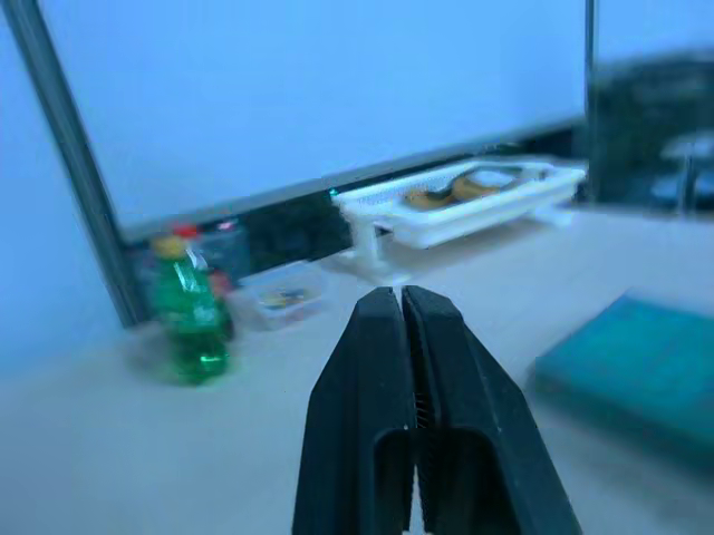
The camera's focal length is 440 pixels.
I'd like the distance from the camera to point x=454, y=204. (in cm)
75.5 centimeters.
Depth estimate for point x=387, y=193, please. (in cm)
83.5 centimeters.
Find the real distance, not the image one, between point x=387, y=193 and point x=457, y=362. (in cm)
78.2 centimeters.
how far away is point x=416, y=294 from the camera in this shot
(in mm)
89 millimeters.
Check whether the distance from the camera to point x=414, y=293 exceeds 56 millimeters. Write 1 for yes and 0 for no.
1
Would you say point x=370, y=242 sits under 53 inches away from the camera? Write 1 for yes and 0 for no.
1
